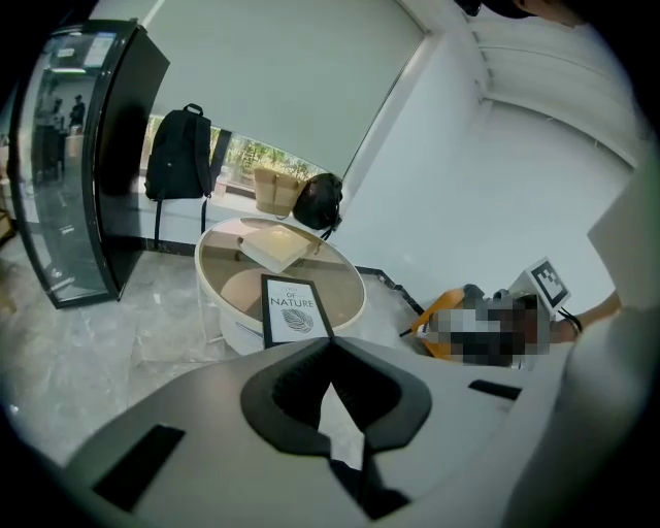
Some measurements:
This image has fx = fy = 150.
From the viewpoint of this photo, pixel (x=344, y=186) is 1.3 m away.
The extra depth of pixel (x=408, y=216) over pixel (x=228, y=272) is 1.2 m.
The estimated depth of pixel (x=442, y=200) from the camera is 1.5 m.
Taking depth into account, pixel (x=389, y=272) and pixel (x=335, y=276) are 1.5 m apart.
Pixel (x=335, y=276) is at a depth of 0.6 m.
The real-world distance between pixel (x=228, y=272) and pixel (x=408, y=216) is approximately 1.7 m.
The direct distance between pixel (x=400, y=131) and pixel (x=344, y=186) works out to 0.6 m.
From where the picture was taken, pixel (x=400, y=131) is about 0.9 m away.
